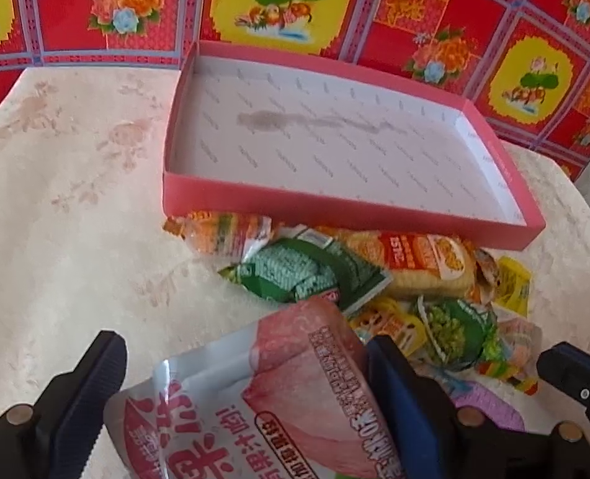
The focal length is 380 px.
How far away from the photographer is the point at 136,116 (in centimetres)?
25.3

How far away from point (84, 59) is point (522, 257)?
422 millimetres

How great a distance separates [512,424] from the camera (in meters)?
0.162

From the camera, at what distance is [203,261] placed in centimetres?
19.4

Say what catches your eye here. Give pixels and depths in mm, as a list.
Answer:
- pink-and-white drink pouch [265, 459]: 76 mm

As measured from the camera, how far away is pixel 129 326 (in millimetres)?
161

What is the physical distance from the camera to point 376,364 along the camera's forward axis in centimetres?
9.9

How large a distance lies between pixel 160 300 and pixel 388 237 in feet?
0.420

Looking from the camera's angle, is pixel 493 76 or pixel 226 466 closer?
pixel 226 466

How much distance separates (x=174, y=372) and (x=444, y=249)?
179 mm

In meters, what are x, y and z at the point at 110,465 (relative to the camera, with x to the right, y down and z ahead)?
(-0.072, 0.093, 0.121)

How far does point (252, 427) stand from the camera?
0.262 ft

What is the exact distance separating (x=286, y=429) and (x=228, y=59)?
301mm

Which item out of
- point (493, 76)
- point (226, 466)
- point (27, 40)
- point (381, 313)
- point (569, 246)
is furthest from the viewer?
point (493, 76)

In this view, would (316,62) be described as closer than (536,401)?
No

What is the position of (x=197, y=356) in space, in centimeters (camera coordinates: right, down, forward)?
(-2.4, 2.9, 8.9)

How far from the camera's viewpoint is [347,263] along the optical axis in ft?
0.555

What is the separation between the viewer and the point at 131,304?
0.167 m
